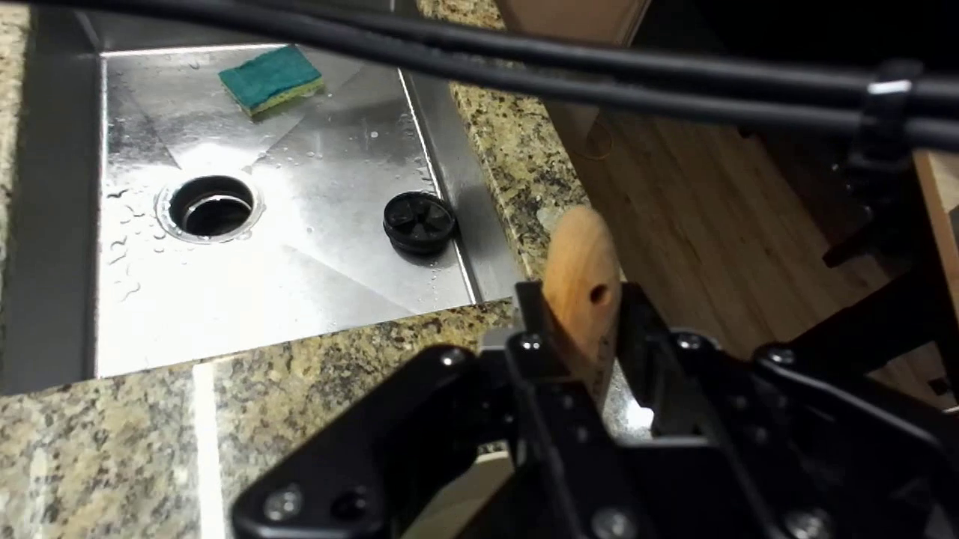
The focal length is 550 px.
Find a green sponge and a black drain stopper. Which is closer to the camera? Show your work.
Green sponge: at (278, 77), depth ≈ 72.4 cm
Black drain stopper: at (417, 214), depth ≈ 65.3 cm
Comparison: 65.3 < 72.4
Closer to the camera: black drain stopper
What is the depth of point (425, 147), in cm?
73.3
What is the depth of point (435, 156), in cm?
71.5
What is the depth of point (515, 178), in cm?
53.2
